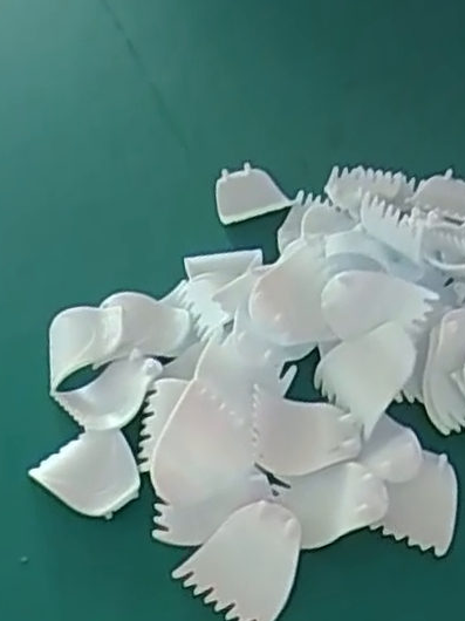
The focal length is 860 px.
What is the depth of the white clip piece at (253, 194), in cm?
48.2
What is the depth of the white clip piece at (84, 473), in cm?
35.4
